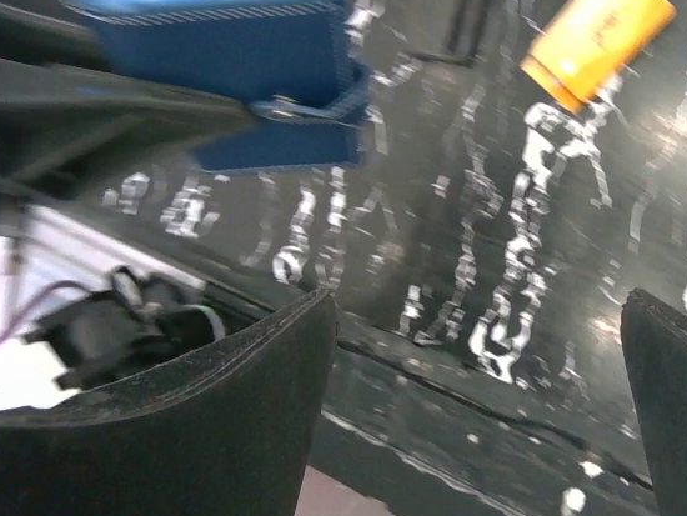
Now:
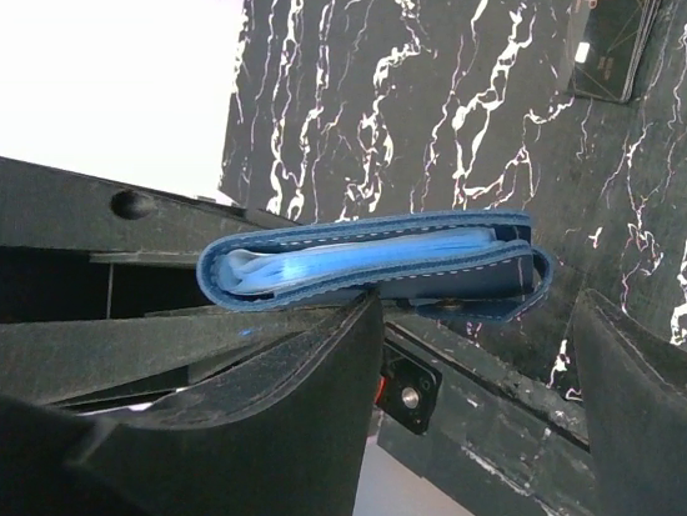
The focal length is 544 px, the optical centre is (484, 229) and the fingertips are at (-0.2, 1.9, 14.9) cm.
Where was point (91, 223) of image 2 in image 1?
out of view
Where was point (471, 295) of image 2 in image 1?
[302, 96]
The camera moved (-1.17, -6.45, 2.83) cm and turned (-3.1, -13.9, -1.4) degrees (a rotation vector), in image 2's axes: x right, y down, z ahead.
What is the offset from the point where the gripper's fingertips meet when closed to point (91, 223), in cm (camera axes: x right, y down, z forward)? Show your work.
Same point in image 1: out of view, so can't triangulate
Depth: about 13.9 cm
Right of the camera: about -10.2 cm
Down from the camera: about -0.2 cm
From the fingertips = (right, down, depth) - fingertips = (-10.2, -0.2, 13.9) - (-0.2, 1.9, 14.9) = (-10.0, -2.1, -1.0) cm
Would the fingertips close on that exact spot? no
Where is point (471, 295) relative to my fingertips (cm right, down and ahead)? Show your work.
Same point in image 1: (302, 96)
Lens distortion: small
With the camera's turn undone = (302, 96) rotated by (3.1, 13.9, 1.4) degrees = (442, 69)
Parallax in y = 69 - 295 = -226 px
Pixels from centre = 69 - 229 = -160 px
Depth = (focal length * move down - pixels from centre * move ahead) / parallax = (544 * (-6.45) - (-160) * 2.83) / (-226) = (-3508.8 - (-452.8)) / (-226) = -3056 / (-226) = 13.5 cm
Right of the camera = (x - centre x) * depth / focal length = (471 - 484) * 13.5 / 544 = -0.3 cm
Down from the camera = (y - centre y) * depth / focal length = (295 - 229) * 13.5 / 544 = 1.6 cm
From the fingertips = (right, down, depth) - fingertips = (-0.3, 1.6, 13.5) - (-0.2, 1.9, 14.9) = (-0.1, -0.3, -1.4) cm
Would the fingertips close on that exact spot? maybe
